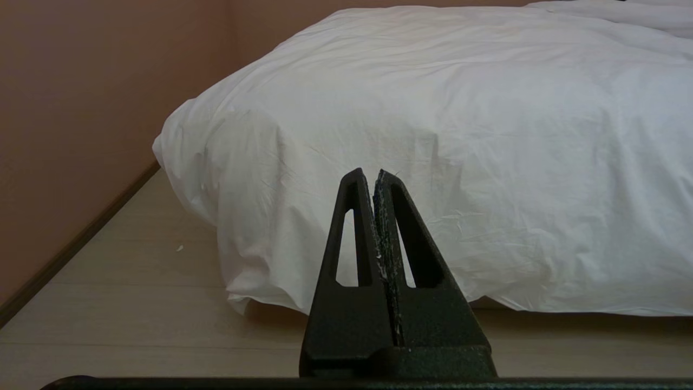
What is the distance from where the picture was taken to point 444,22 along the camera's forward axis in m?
1.311

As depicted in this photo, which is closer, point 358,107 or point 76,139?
point 358,107

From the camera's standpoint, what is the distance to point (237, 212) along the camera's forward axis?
642 millimetres

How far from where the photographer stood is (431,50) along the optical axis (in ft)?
2.796

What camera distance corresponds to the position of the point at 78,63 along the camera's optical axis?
3.721 ft

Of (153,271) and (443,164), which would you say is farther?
(153,271)

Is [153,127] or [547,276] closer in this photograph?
[547,276]

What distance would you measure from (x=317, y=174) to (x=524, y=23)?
1138mm

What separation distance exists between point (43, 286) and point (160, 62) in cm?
107.8

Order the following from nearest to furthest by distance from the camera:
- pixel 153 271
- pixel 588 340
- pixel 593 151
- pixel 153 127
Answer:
1. pixel 593 151
2. pixel 588 340
3. pixel 153 271
4. pixel 153 127

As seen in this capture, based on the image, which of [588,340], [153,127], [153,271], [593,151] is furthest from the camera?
[153,127]

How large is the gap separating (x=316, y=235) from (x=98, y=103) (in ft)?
3.658

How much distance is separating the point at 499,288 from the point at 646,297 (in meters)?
0.267

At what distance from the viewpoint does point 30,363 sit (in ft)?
2.624

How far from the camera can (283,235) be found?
23.12 inches

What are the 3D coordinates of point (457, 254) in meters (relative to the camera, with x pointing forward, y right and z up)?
(0.615, 0.193, -0.103)

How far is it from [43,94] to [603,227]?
56.19 inches

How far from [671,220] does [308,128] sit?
623 mm

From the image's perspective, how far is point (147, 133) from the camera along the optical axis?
1.521 metres

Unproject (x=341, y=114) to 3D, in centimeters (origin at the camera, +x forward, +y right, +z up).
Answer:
(59.8, -1.0, 14.0)

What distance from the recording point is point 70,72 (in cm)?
110.4

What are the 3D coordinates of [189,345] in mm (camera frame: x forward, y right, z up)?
(831, -377, -357)

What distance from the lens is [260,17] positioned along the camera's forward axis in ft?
8.662
